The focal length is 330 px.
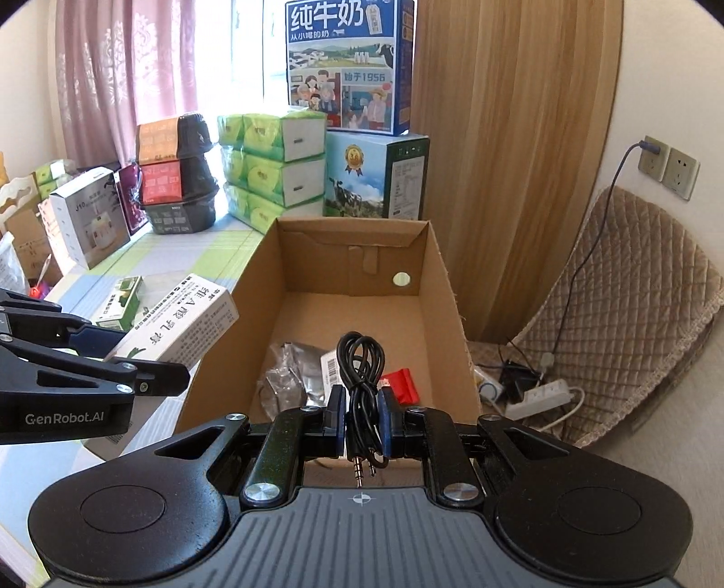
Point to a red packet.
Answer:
(403, 385)

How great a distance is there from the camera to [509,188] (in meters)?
0.754

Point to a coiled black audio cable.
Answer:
(360,362)

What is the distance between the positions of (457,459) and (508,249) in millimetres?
918

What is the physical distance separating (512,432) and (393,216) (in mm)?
610

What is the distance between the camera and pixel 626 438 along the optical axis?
23.11 inches

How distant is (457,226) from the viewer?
831 millimetres

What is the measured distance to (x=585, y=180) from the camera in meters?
0.716

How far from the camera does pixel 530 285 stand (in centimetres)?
95.0

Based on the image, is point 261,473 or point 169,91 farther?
point 169,91

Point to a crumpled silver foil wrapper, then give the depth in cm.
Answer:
(294,376), 34.1 cm

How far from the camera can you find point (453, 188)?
2.502 feet

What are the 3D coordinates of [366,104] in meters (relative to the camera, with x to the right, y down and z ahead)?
(0.011, -0.399, 0.551)

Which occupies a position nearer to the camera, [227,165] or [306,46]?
[306,46]

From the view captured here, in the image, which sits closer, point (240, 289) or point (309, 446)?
point (309, 446)

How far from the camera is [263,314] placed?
440mm

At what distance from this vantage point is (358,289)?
54.6cm

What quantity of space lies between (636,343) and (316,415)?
0.703 m

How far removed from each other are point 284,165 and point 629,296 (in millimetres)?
728

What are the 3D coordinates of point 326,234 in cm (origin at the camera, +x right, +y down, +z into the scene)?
(-4.9, -12.1, 48.4)
